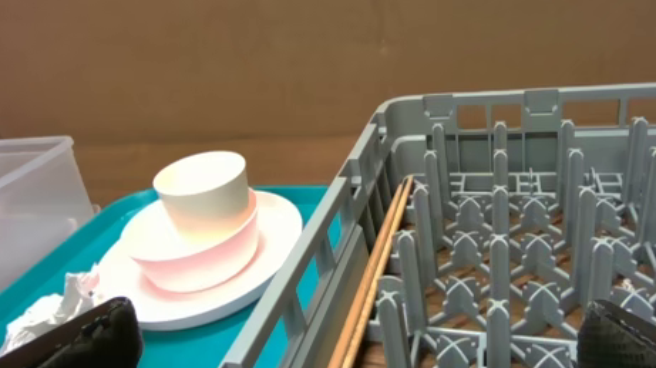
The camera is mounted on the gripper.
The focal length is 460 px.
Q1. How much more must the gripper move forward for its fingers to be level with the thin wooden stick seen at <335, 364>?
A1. 125 millimeters

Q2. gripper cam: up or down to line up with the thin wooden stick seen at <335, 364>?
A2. Down

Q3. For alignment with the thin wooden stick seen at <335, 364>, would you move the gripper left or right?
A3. Left

